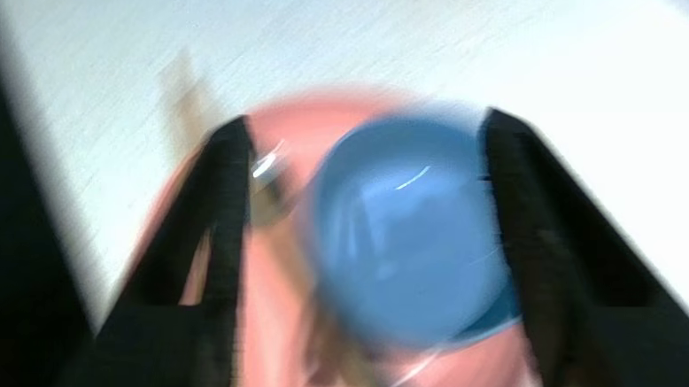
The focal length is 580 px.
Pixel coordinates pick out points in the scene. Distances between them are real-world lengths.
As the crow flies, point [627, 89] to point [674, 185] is 0.063 m.
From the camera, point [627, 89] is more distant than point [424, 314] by 0.062 m.
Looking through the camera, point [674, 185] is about 0.315 m away.
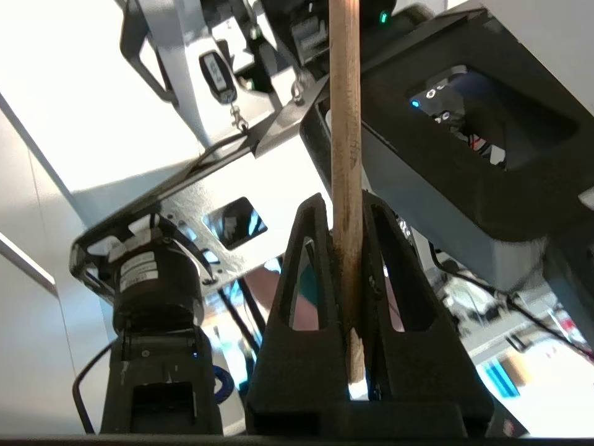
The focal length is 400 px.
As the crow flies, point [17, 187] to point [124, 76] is 0.344 m.
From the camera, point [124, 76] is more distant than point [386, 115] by 0.554 m.
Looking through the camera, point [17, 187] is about 0.688 m away.
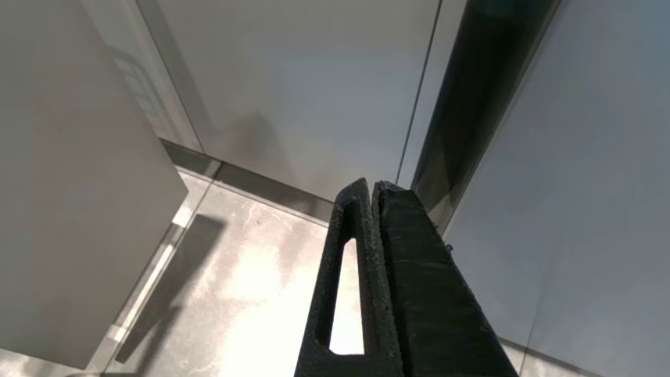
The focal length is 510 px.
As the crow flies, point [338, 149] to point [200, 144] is 0.262 m.
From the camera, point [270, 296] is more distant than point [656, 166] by 0.496 m.
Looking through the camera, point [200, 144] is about 0.794 m away.
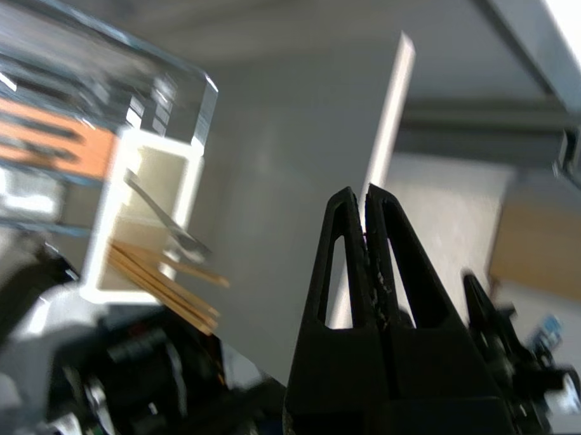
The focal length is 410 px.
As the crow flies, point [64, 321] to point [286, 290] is 0.555 m.
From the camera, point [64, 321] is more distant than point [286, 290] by 0.391 m.
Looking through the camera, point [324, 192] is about 0.321 m away.
